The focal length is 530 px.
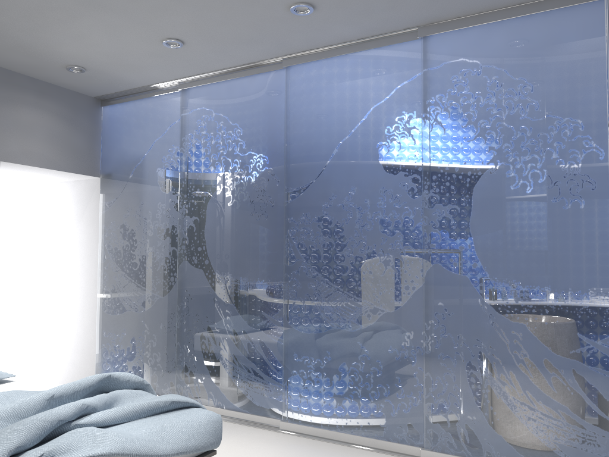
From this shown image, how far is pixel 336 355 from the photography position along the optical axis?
11.9ft

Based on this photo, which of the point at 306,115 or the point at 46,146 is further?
the point at 46,146

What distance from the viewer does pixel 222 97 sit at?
14.0 feet

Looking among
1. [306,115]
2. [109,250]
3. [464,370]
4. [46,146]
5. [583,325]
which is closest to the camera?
[583,325]

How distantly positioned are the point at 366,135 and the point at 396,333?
133cm

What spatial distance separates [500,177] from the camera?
3.12 meters

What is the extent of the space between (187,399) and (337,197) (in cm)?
166

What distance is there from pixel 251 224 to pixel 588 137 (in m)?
2.34

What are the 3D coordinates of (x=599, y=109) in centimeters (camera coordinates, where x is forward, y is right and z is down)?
(288, 161, -65)

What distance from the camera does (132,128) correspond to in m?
4.81

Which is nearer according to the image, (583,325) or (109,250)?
(583,325)

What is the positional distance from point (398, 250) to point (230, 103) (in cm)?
184

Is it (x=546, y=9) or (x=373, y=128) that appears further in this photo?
(x=373, y=128)

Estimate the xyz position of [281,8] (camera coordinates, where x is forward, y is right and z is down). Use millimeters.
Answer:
(3170, -141, -1324)

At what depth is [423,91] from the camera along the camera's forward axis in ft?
11.1

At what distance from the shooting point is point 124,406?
2.57m

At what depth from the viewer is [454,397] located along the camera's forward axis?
319cm

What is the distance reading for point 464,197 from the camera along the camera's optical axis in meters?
3.21

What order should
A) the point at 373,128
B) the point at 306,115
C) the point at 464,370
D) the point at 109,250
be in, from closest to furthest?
the point at 464,370 < the point at 373,128 < the point at 306,115 < the point at 109,250

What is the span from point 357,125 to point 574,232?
152 cm

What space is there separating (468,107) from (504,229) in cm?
78

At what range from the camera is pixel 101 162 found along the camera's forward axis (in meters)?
5.00

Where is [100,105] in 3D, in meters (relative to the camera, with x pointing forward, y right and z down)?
(5.04, -1.95, -1.17)
